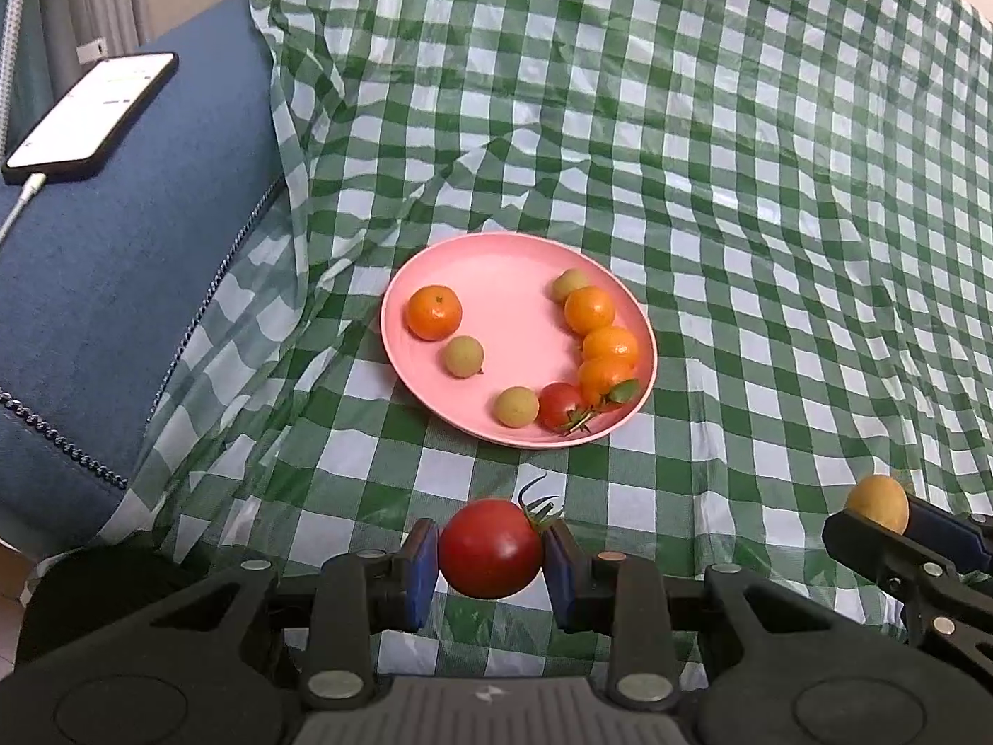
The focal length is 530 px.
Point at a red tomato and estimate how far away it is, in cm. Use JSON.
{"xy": [489, 546], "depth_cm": 13.1}
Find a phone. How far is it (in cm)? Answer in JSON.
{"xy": [92, 117], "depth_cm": 21.7}
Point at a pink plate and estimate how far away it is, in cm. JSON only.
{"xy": [507, 269], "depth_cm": 41.3}
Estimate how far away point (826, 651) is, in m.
0.06
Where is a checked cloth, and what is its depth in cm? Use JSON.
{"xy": [791, 215], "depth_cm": 53.6}
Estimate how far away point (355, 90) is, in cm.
48.0
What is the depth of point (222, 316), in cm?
32.3
